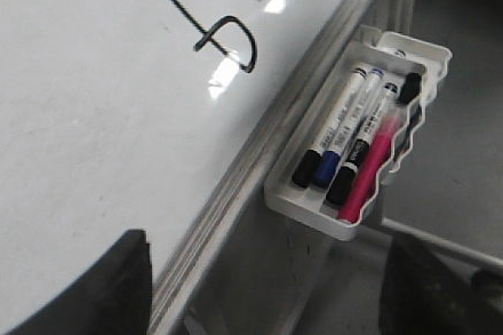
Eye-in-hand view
The distance separating the white tray near (359, 151) from the fingertips is 381mm.
